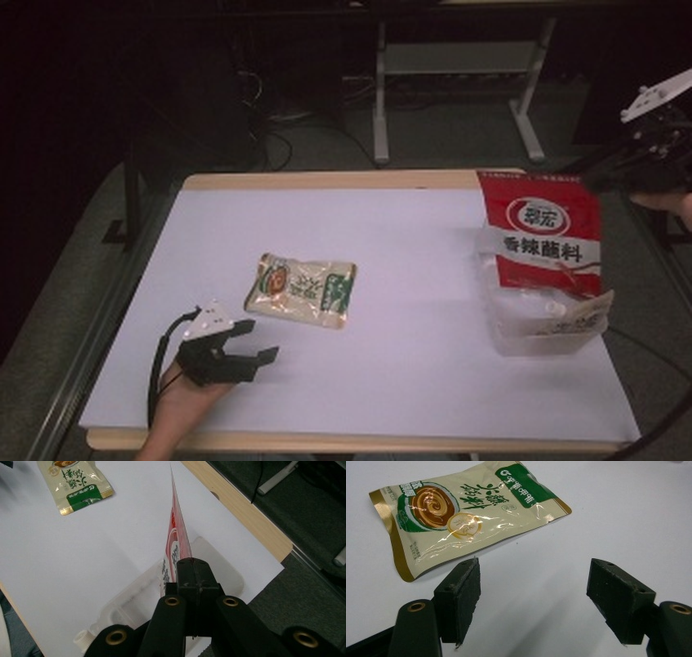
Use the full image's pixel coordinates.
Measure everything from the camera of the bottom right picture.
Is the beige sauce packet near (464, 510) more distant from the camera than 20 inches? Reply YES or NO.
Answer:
NO.
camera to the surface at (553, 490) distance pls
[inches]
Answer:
About 8.7 inches.
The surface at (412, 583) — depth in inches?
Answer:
About 5.4 inches.
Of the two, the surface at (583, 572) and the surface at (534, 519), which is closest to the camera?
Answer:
The surface at (583, 572).
